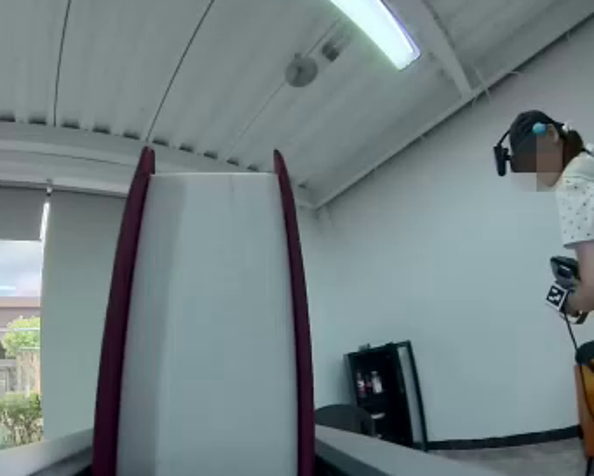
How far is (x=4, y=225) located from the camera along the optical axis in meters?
1.049

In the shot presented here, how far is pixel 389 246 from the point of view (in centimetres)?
274.5

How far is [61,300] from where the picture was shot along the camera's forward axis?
3.744 ft

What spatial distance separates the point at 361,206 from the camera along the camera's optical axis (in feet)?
9.931

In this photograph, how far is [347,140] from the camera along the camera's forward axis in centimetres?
268.7

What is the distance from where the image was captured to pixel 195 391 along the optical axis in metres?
0.062

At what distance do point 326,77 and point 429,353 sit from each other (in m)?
2.407

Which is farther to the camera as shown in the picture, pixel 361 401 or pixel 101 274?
pixel 361 401

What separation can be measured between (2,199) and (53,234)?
49.0 cm

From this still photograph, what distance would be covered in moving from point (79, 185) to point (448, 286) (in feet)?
10.304

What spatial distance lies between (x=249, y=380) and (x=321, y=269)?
2.852 meters

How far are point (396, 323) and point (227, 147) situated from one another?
89.07 inches

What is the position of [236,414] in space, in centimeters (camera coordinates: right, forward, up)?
(-1.5, 6.2, -4.9)

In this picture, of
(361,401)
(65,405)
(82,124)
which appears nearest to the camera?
(65,405)

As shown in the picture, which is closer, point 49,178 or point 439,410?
point 49,178

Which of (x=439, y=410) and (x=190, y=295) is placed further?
(x=439, y=410)

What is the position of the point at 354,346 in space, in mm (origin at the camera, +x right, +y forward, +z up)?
(656, 2736, -1115)

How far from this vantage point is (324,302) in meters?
2.683

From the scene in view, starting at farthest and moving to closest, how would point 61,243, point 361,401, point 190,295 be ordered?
point 361,401, point 61,243, point 190,295

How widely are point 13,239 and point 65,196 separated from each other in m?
0.513

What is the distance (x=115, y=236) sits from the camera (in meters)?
1.625

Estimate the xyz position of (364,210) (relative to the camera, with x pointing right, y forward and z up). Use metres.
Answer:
(0.733, 2.991, 0.305)

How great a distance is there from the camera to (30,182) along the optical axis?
1270 mm
